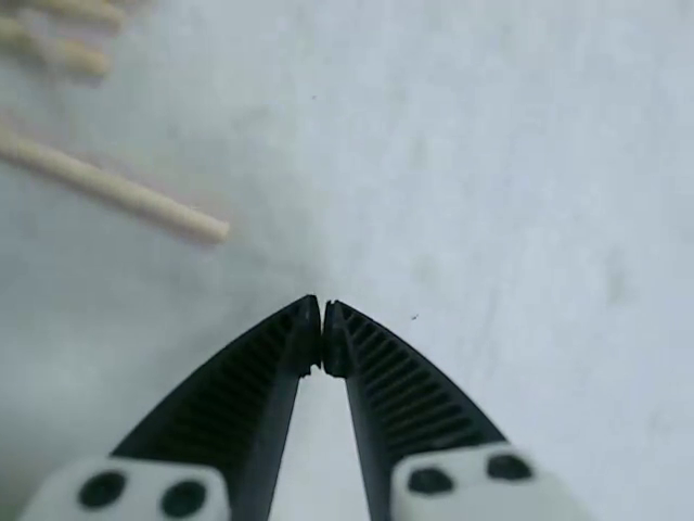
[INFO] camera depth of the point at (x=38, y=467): 0.150 m
